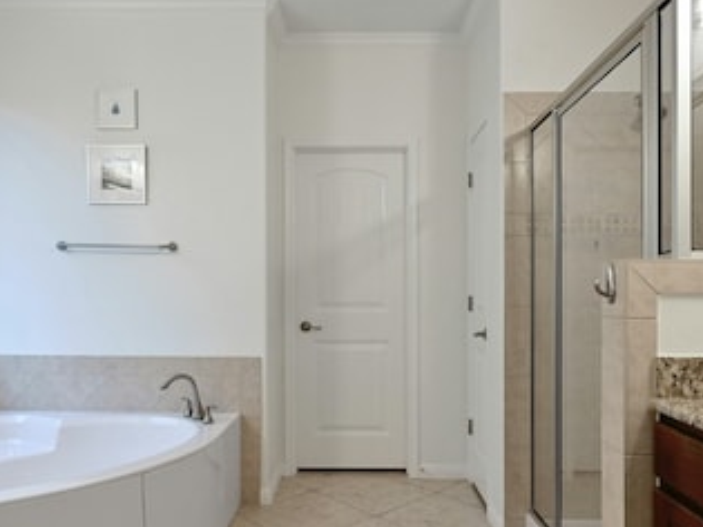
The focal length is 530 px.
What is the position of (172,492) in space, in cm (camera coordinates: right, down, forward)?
(-67, 86, 194)

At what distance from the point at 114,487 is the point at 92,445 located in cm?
81

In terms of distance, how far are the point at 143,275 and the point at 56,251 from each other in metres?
0.45

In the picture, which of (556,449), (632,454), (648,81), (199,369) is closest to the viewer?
(632,454)

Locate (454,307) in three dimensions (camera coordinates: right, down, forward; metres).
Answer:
(0.60, 0.26, 3.08)

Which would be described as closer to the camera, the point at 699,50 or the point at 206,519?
the point at 699,50

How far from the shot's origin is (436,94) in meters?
3.13

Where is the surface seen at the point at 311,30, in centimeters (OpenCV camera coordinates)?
(-23, -131, 305)

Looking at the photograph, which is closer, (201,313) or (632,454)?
(632,454)

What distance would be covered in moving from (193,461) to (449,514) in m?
1.27

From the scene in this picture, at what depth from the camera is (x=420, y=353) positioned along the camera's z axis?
306cm

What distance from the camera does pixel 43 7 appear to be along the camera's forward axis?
2723 mm

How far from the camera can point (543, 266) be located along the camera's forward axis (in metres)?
2.25

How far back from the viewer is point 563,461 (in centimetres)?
201

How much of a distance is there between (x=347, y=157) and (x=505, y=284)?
1293mm

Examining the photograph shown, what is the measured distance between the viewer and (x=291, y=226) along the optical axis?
3.14 m

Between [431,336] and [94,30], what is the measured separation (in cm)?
240

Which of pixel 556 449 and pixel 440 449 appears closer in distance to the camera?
pixel 556 449

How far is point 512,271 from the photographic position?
2.36 m

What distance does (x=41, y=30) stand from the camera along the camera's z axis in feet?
8.96

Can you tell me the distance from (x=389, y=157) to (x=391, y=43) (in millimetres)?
640

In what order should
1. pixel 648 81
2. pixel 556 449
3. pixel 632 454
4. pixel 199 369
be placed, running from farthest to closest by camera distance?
pixel 199 369
pixel 556 449
pixel 648 81
pixel 632 454

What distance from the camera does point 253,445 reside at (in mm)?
2626
